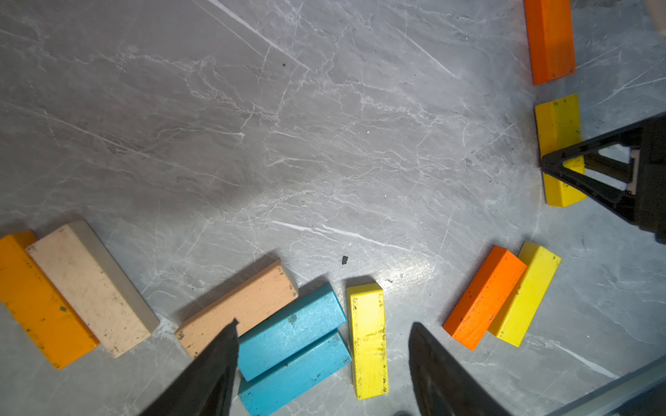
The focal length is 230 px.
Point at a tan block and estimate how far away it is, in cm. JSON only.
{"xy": [241, 306], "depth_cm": 17.4}
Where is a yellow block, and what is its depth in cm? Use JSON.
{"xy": [367, 338], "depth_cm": 19.6}
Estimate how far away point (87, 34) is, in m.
0.155
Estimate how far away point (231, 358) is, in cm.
8.4
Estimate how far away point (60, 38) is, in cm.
15.3
